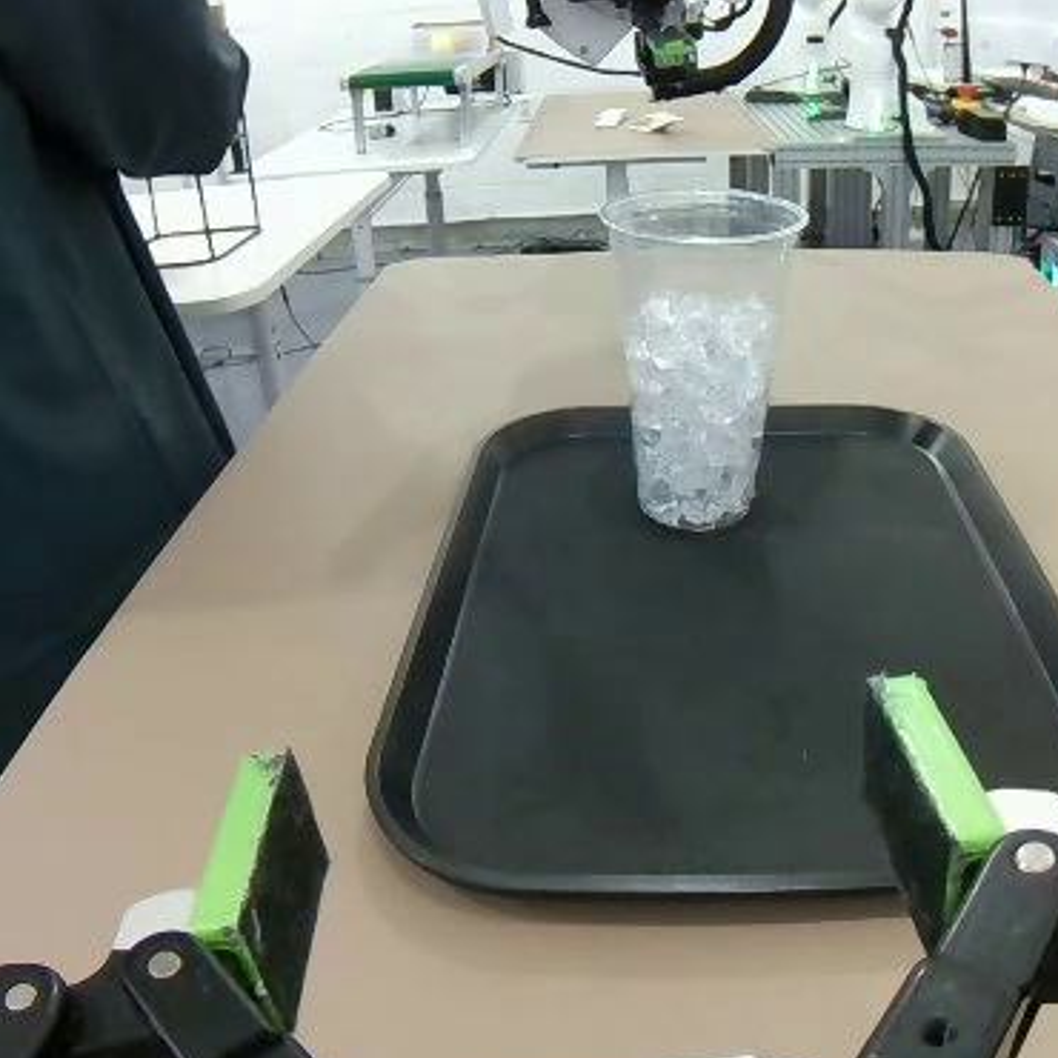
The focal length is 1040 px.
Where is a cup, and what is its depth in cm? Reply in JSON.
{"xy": [701, 255], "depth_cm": 41.7}
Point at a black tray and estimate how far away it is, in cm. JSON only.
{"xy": [624, 704], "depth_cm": 38.2}
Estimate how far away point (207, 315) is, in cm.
91.9
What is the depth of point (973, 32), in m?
2.331
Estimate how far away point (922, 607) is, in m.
0.420
